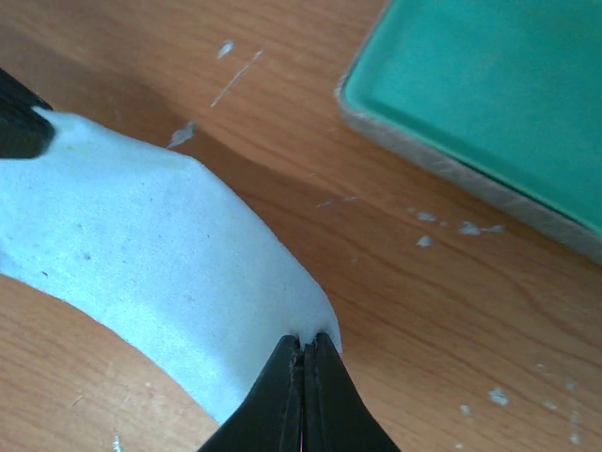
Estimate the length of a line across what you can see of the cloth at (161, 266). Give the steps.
Real size: about 5.7 cm
Opposite edges: (117, 332), (221, 180)
Size in pixels = sqrt((221 - 117)^2 + (332 - 180)^2) = 184 px
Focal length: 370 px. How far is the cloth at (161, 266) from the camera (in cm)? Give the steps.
Depth = focal length * real size / size in pixels = 370 * 5.7 / 184 = 11.5 cm
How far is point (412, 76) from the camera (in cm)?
13.6
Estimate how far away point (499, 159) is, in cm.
13.2
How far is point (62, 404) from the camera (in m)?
0.140
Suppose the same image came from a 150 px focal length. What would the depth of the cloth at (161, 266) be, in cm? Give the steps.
Depth = focal length * real size / size in pixels = 150 * 5.7 / 184 = 4.6 cm
